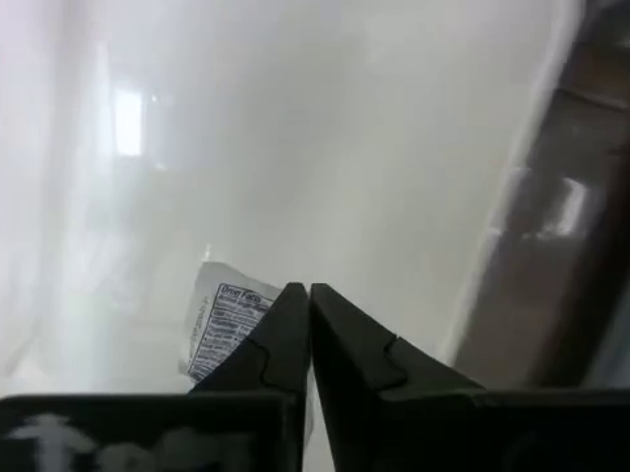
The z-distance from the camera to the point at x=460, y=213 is 8 inches.
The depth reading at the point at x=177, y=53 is 6 inches.
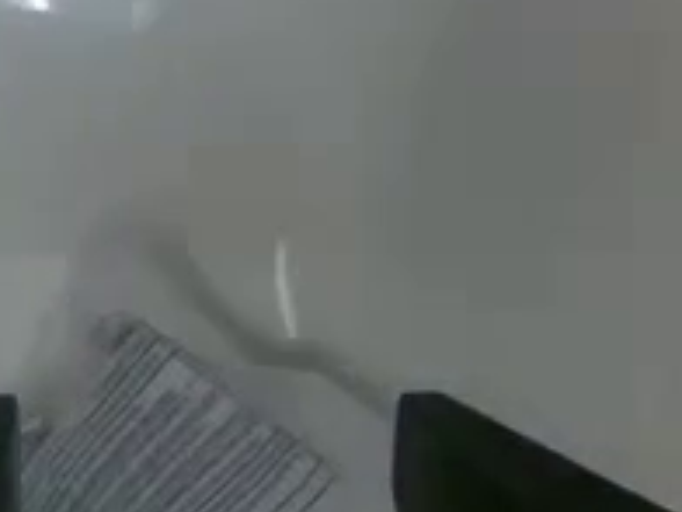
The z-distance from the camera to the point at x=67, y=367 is 6 inches.
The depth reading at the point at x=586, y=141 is 6 inches.
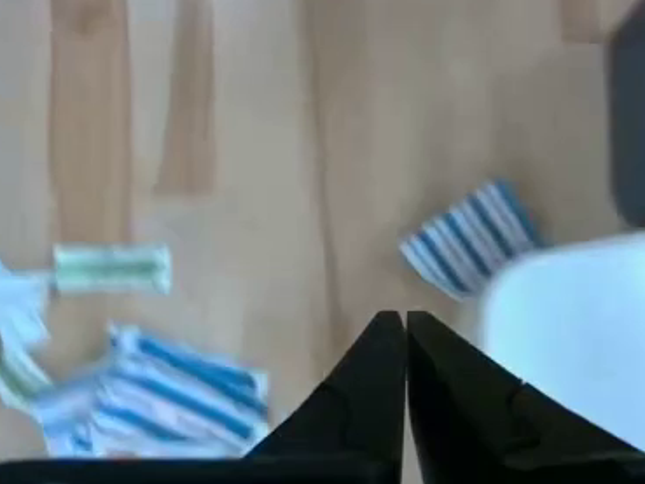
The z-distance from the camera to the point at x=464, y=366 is 3 inches.
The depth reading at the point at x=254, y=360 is 12 inches.
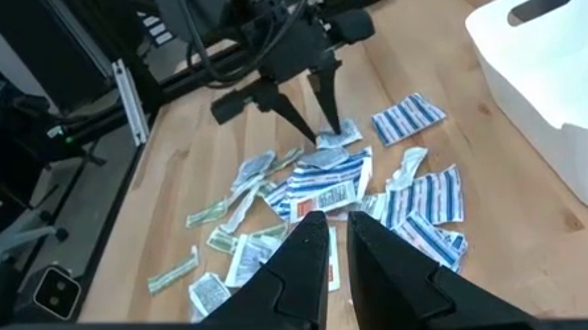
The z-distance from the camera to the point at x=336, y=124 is 18 inches.
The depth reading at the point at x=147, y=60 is 31 inches.
